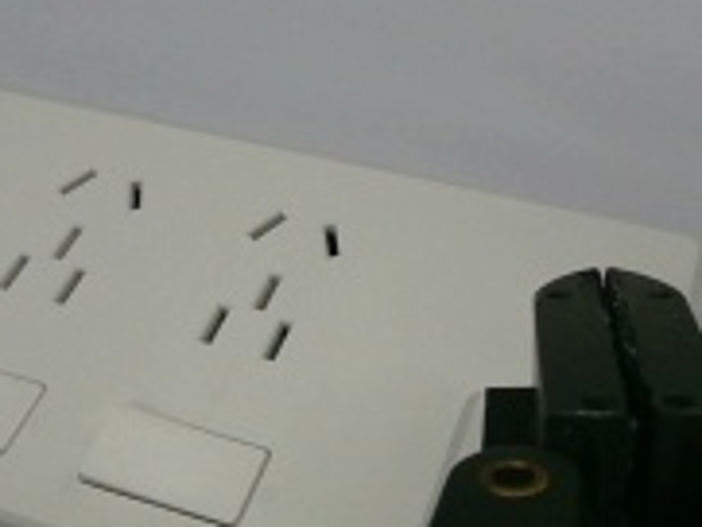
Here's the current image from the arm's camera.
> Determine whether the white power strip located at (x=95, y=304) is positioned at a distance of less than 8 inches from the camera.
Yes
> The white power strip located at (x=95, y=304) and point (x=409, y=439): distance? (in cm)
Straight line: 6.6 centimetres.
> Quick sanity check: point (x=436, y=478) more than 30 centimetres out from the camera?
No
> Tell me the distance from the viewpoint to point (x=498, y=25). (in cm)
Somewhere near 23.0 centimetres.
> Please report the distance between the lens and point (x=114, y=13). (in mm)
Point (x=114, y=13) sits about 259 millimetres away.
